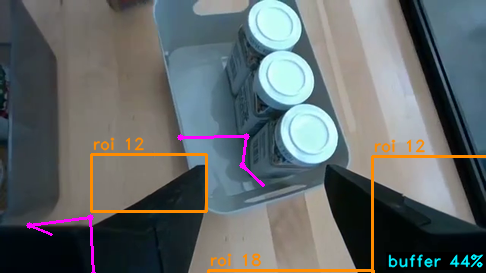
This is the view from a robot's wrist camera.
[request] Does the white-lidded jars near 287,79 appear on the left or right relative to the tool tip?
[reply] right
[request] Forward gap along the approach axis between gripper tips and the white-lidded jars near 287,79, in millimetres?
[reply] about 91 millimetres
